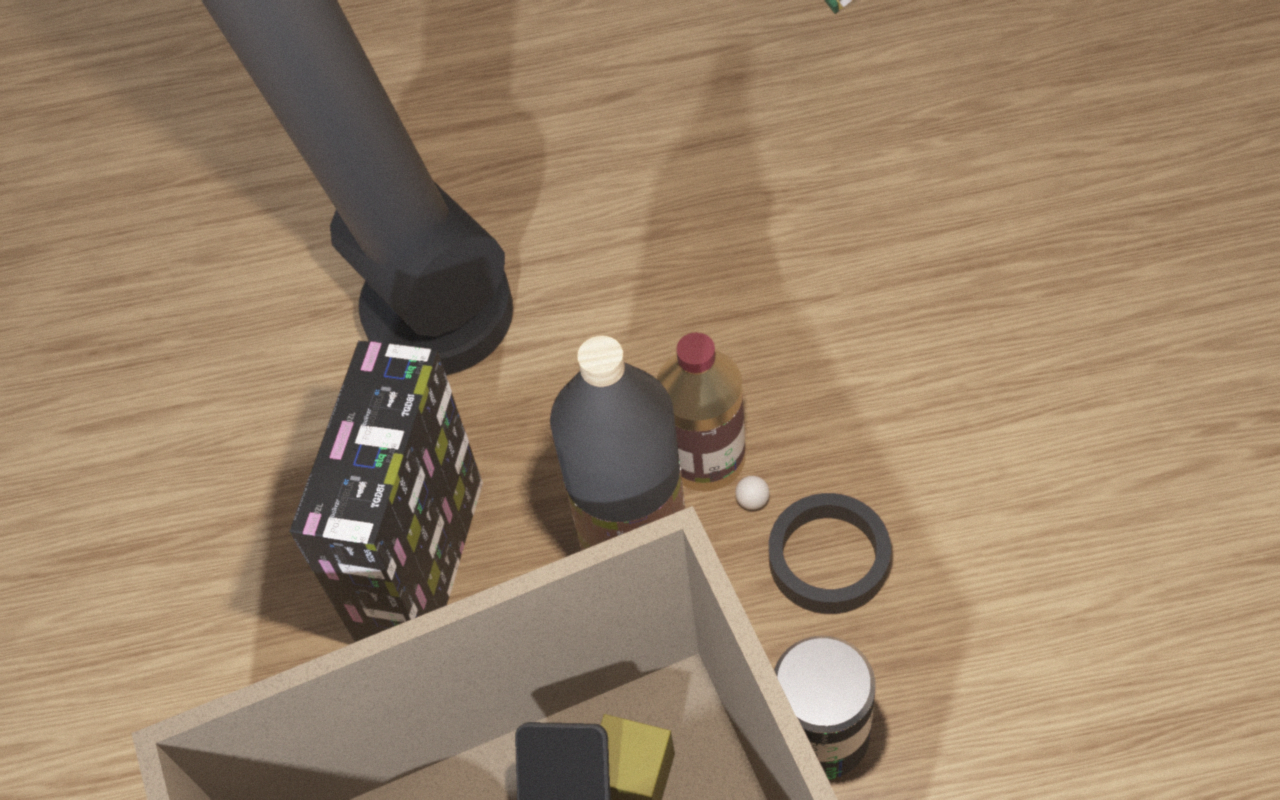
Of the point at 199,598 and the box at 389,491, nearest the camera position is the box at 389,491.
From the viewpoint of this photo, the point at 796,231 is 58.0 inches away.
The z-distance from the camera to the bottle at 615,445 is 42.2 inches.
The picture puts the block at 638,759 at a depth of 45.5 inches.
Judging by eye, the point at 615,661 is 47.2 inches from the camera.
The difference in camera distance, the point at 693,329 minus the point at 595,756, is 11.9 inches.
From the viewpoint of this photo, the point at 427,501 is 47.4 inches away.
